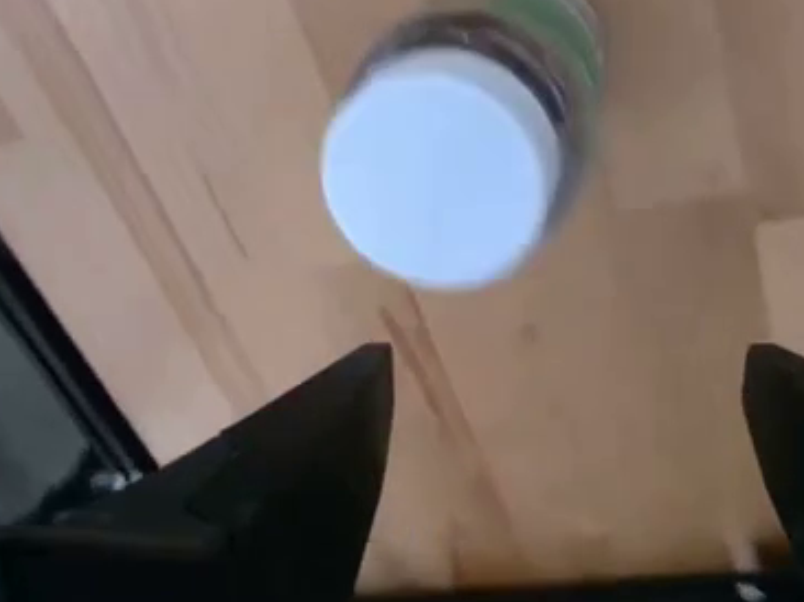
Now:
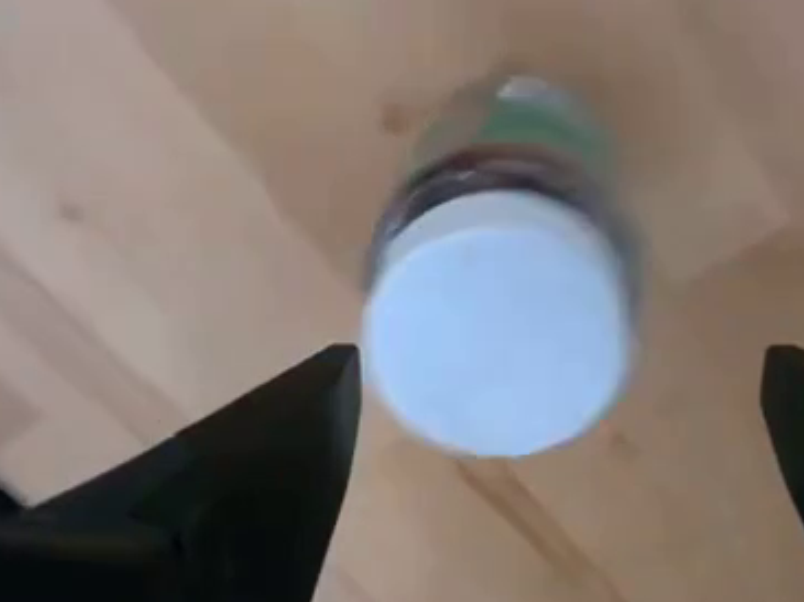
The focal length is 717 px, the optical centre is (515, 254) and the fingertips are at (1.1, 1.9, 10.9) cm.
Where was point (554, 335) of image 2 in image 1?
[480, 193]
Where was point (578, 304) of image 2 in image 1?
[508, 175]
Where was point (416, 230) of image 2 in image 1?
[397, 65]
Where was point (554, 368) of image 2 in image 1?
[472, 221]
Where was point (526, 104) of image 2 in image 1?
out of view
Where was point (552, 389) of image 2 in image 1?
[465, 239]
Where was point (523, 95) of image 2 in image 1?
out of view
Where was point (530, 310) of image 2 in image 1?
[467, 166]
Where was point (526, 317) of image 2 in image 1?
[462, 170]
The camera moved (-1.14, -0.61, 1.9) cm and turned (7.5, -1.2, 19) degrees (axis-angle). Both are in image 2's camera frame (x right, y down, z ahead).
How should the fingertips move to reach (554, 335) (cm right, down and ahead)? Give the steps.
Match in image 1: (480, 193)
Lens distortion: small
Corrected for the turn = (480, 193) rotated by (-7.5, 1.2, -19) degrees = (492, 298)
Parallax in x = 492 − 554 = -62 px
Pixels from centre = 492 − 515 = -23 px
Depth = (focal length × move right − pixels from centre × move ahead) ÷ parallax = (717 × (-1.14) − (-23) × 1.9) ÷ (-62) = (-817.38 − (-43.7)) ÷ (-62) = -773.68 ÷ (-62) = 12.5 cm
Right of the camera = (x − centre x) × depth ÷ focal length = (554 − 515) × 12.5 ÷ 717 = 0.7 cm
Down from the camera = (y − centre y) × depth ÷ focal length = (335 − 254) × 12.5 ÷ 717 = 1.4 cm
Offset = (right, down, depth) − fingertips = (0.7, 1.4, 12.5) − (1.1, 1.9, 10.9) = (-0.4, -0.5, 1.6) cm
Is that point where the fingertips would close? no
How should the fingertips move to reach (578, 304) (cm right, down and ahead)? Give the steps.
Match in image 1: (508, 175)
Lens distortion: small
Corrected for the turn = (508, 175) rotated by (-7.5, 1.2, -19) degrees = (513, 272)
Parallax in x = 513 − 578 = -65 px
Pixels from centre = 513 − 515 = -2 px
Depth = (focal length × move right − pixels from centre × move ahead) ÷ parallax = (717 × (-1.14) − (-2) × 1.9) ÷ (-65) = (-817.38 − (-3.8)) ÷ (-65) = -813.58 ÷ (-65) = 12.5 cm
Right of the camera = (x − centre x) × depth ÷ focal length = (578 − 515) × 12.5 ÷ 717 = 1.1 cm
Down from the camera = (y − centre y) × depth ÷ focal length = (304 − 254) × 12.5 ÷ 717 = 0.9 cm
Offset = (right, down, depth) − fingertips = (1.1, 0.9, 12.5) − (1.1, 1.9, 10.9) = (0.0, -1.0, 1.6) cm
Is that point where the fingertips would close? no
